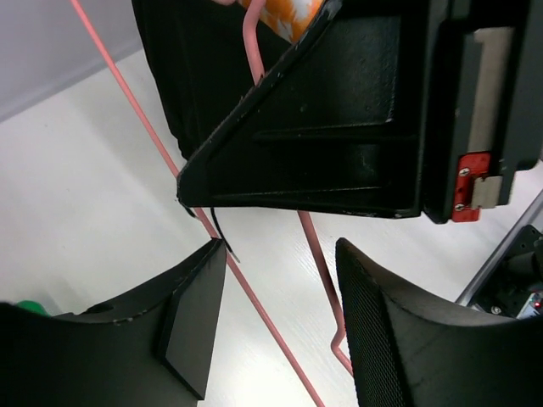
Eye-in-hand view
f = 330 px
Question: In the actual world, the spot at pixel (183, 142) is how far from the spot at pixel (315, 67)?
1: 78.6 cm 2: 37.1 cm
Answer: 2

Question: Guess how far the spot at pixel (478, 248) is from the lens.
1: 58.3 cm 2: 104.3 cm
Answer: 1

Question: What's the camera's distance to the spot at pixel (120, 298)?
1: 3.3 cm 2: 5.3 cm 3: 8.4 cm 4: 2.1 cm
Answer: 3

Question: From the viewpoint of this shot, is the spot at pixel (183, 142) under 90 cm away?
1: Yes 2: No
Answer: 1

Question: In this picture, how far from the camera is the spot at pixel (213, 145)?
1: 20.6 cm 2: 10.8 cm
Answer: 2

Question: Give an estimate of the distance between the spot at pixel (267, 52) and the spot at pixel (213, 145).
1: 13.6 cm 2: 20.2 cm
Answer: 2

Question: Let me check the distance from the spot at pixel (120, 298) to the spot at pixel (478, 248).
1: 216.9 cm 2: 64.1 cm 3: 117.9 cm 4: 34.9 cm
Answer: 2

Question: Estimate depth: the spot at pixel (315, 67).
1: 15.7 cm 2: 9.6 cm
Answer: 2

